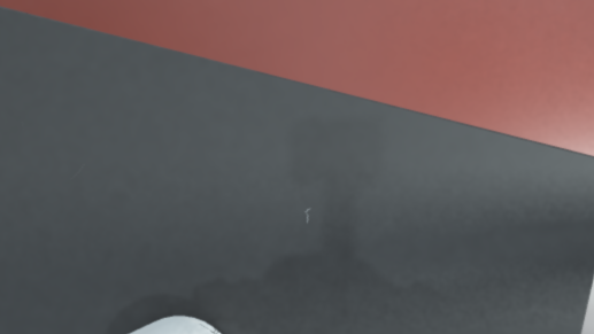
[request] The surface at (194, 109) is how far from the camera?
A. 0.27m
B. 2.68m
C. 1.24m
D. 0.58m
[reply] A.
[request] At what distance from the camera does the surface at (178, 91) appear?
A. 0.05m
B. 0.09m
C. 0.15m
D. 0.27m
[reply] D.
[request] Is the surface at (496, 156) less than 0.57m out from the lens?
A. Yes
B. No
[reply] A.
[request] Compute the depth of the surface at (577, 196) in camera coordinates.
A. 0.14m
B. 0.23m
[reply] B.
